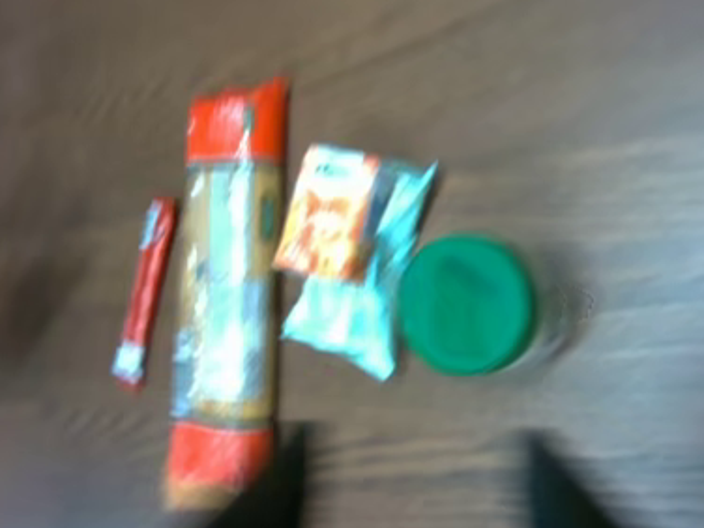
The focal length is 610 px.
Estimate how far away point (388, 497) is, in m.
0.377
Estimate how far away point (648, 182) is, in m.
0.325
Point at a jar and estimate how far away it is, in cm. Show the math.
Position in the image: (484, 317)
Opposite edges: (461, 234), (497, 372)
Size in pixels = √((497 - 461)² + (372 - 234)²) = 143 px
Real size ≈ 6.4 cm
Distance from the camera = focal length · real size / size in pixels = 610 · 6.4 / 143 = 27.3 cm
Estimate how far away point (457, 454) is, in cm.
35.8
